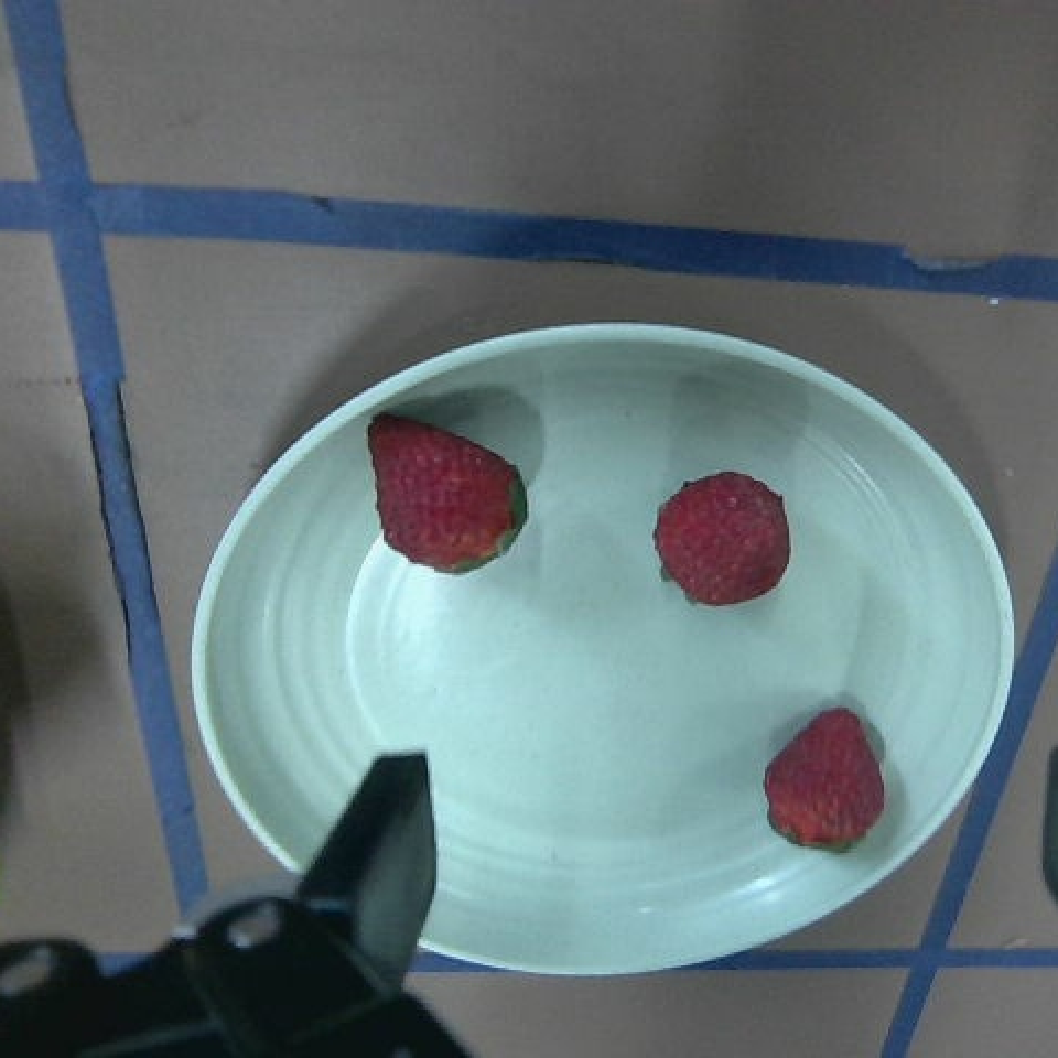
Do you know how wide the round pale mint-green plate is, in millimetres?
Something like 192 millimetres.
